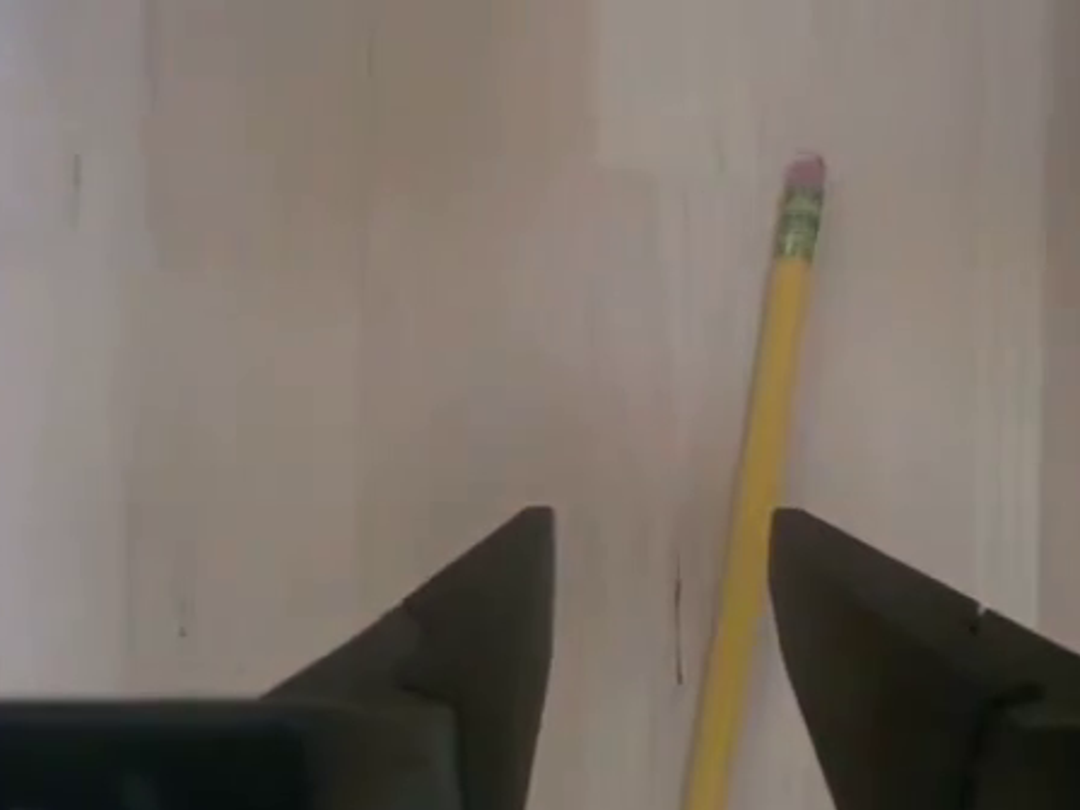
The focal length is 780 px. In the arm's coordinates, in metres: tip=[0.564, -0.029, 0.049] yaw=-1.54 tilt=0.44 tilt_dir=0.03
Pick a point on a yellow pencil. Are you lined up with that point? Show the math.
Yellow pencil: pixel (748, 507)
Spot straight below the gripper: (634, 539)
Error right in the image ~ 0.022 m
Error up in the image ~ 0.006 m
Image right, in the arm's axes = (cos(yaw), sin(yaw)) = (cos(-1.54), sin(-1.54)) = (0.031, -1.000)
Image up, in the arm's axes = (-sin(yaw), cos(yaw)) = (1.000, 0.031)
Move = error right * image right + error up * image up = 0.022 * (0.031, -1.000) + 0.006 * (1.000, 0.031) = (0.007, -0.022) m
New position = tip + move = (0.564, -0.029) + (0.007, -0.022) = (0.571, -0.051) m
Length of the move = sqrt(0.007**2 + (-0.022)**2) = 0.023 m
Lined up (within 0.02 m)? 0.023 >= 0.02, so no
